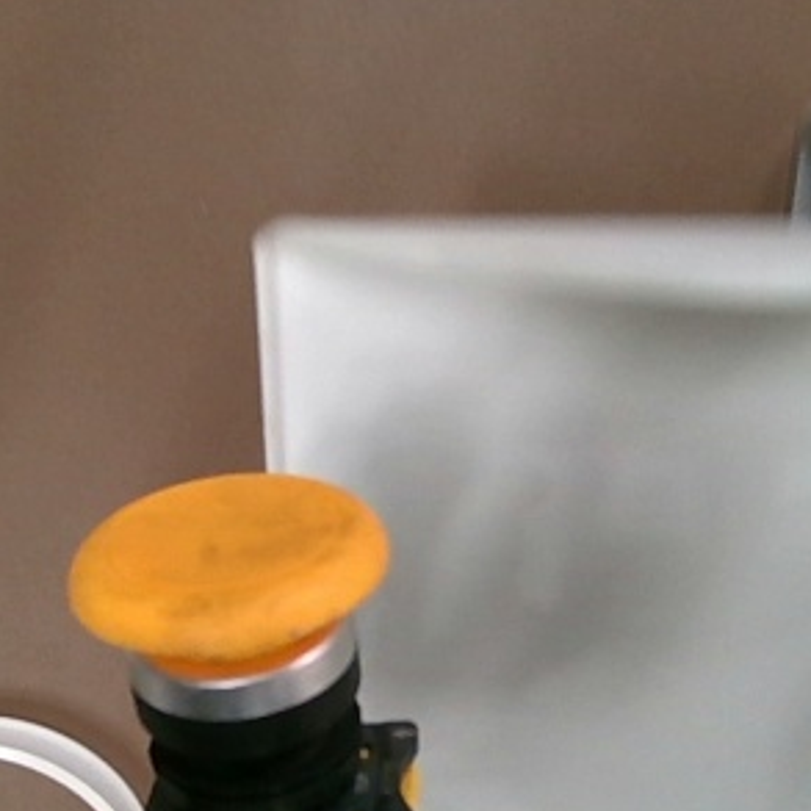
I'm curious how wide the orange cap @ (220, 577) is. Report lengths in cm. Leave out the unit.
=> 3.9
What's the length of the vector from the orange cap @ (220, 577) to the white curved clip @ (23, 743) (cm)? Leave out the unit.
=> 45.1
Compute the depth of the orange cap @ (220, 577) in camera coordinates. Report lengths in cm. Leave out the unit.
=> 13.0
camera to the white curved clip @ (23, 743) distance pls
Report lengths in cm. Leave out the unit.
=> 54.3
